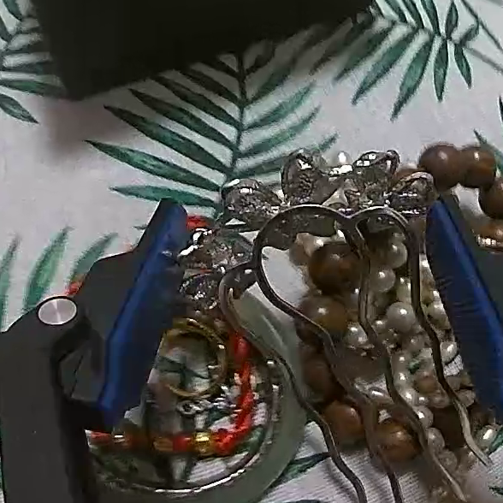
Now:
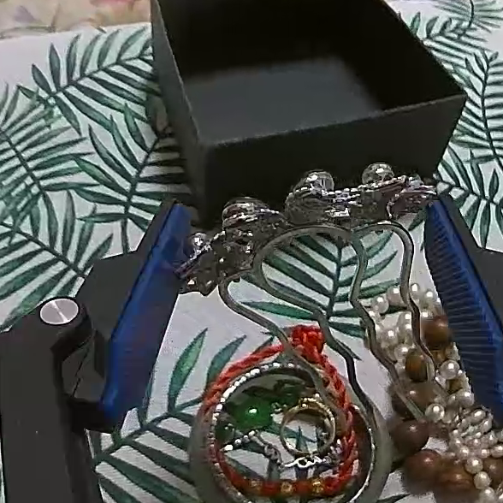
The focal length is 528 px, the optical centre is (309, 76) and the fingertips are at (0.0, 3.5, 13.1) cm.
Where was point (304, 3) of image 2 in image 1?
out of view
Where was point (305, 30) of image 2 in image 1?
out of view
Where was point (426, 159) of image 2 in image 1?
out of view
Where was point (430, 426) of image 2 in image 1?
[351, 354]
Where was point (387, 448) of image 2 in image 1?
[298, 391]
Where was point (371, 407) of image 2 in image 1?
[274, 328]
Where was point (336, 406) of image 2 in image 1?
[226, 327]
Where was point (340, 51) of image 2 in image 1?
out of view
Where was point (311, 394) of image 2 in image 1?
[195, 311]
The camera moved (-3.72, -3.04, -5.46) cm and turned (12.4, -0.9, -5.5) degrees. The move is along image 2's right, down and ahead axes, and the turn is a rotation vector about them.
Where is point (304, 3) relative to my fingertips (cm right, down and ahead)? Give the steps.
In image 1: out of view, so can't triangulate
Depth ≈ 32.3 cm
Right of the camera = (x - centre x) × depth / focal length = (304 - 309) × 32.3 / 528 = -0.3 cm
Down from the camera = (y - centre y) × depth / focal length = (3 - 76) × 32.3 / 528 = -4.5 cm
From the fingertips = (right, down, depth) - fingertips = (-0.3, -4.5, 32.3) - (0.0, 3.5, 13.1) = (-0.3, -8.0, 19.2) cm
Would closing now pinch that exact spot? no
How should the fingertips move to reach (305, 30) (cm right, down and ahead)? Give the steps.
In image 1: out of view, so can't triangulate
Depth ≈ 33.2 cm
Right of the camera = (x - centre x) × depth / focal length = (305 - 309) × 33.2 / 528 = -0.3 cm
Down from the camera = (y - centre y) × depth / focal length = (30 - 76) × 33.2 / 528 = -2.9 cm
From the fingertips = (right, down, depth) - fingertips = (-0.3, -2.9, 33.2) - (0.0, 3.5, 13.1) = (-0.3, -6.4, 20.1) cm
Would closing now pinch that exact spot? no
